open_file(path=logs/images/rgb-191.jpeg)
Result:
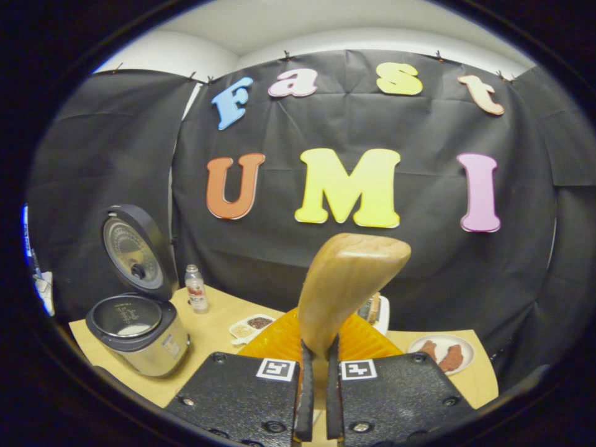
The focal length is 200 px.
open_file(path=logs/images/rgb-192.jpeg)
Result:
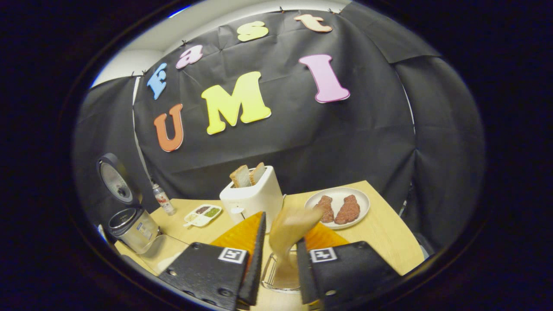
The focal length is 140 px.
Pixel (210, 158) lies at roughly 0.68 meters from the camera.
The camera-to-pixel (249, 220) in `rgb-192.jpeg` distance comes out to 0.12 meters.
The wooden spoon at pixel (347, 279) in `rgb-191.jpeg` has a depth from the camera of 0.08 meters.
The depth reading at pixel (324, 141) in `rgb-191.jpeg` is 0.72 meters.
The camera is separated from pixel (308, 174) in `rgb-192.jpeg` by 0.64 meters.
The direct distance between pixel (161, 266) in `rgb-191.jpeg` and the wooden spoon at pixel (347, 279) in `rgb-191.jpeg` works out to 0.40 meters.
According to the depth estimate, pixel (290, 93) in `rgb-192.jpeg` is 0.56 meters from the camera.
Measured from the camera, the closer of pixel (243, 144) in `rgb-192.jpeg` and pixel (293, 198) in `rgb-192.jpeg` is pixel (293, 198) in `rgb-192.jpeg`.
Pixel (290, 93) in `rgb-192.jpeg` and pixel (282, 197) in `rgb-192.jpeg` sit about 0.50 meters from each other.
